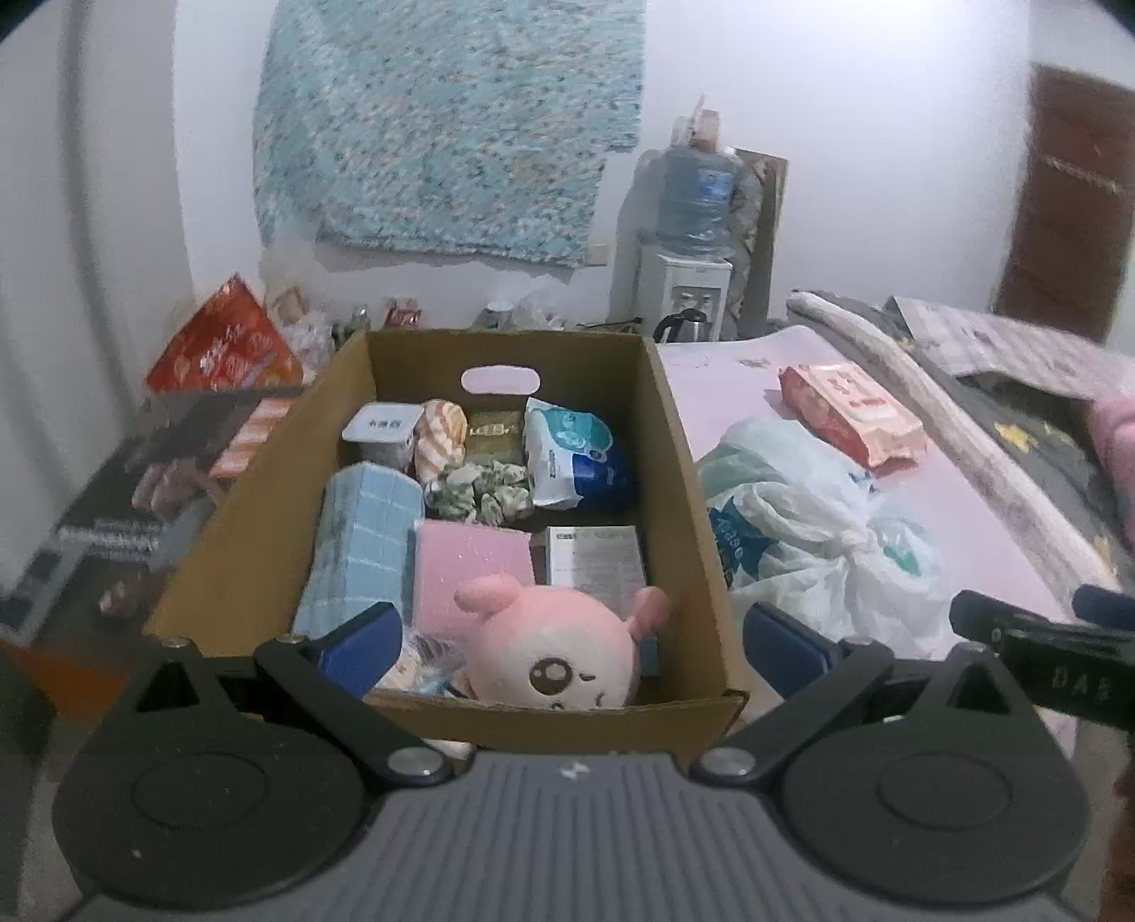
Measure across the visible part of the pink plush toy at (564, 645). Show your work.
Real span ≈ 9.2 cm
Opposite edges: (465, 638), (639, 652)
Apparent span = sqrt((639 - 465)^2 + (652 - 638)^2) = 175 px
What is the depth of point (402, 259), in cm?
174.4
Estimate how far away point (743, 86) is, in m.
1.486
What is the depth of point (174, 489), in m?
0.510
